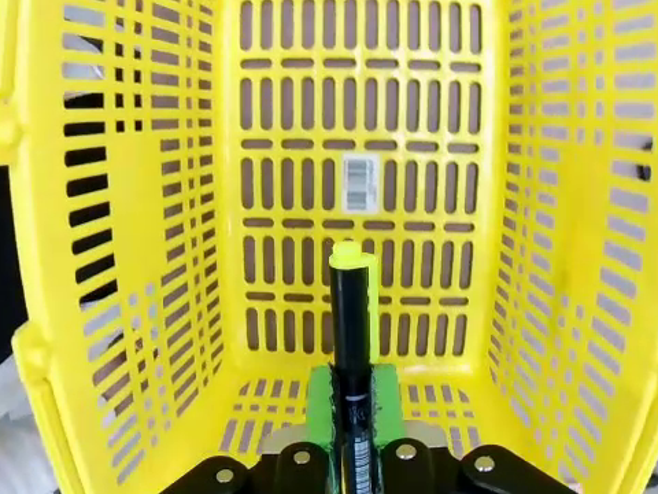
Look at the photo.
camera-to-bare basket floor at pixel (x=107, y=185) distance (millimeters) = 205
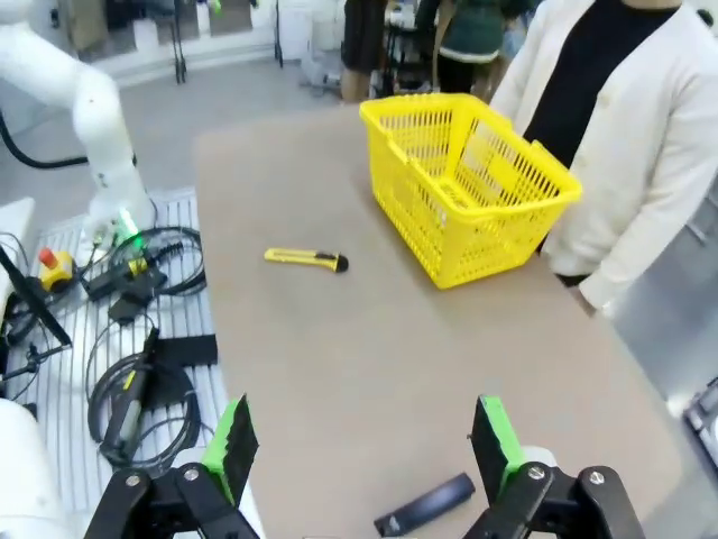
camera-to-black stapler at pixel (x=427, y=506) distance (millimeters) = 388
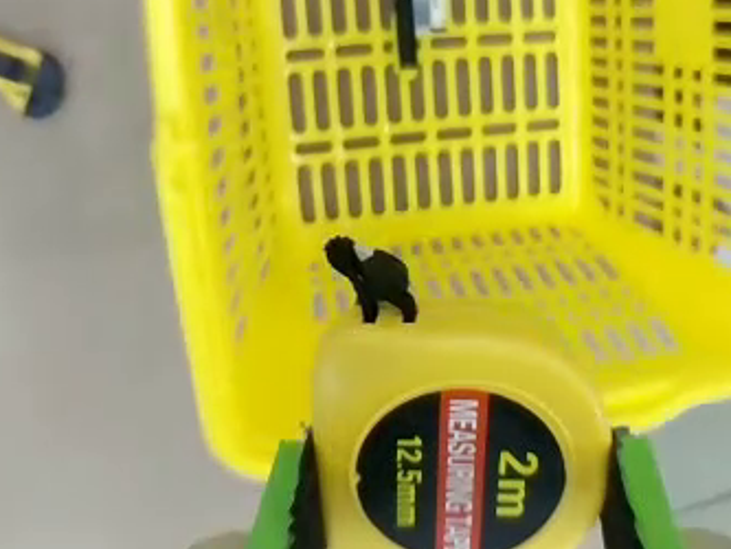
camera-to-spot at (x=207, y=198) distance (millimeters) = 277
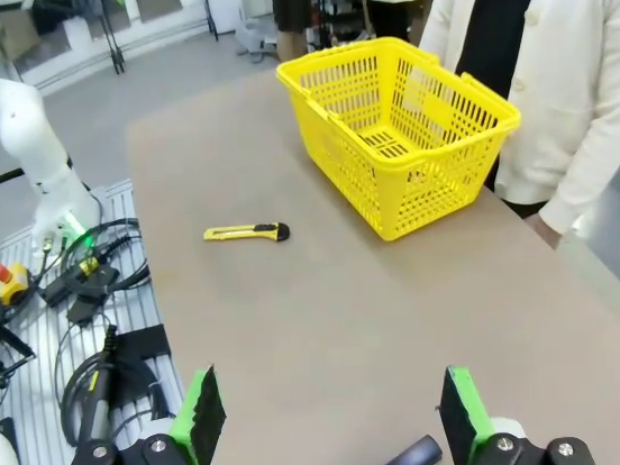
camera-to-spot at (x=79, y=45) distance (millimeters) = 3436
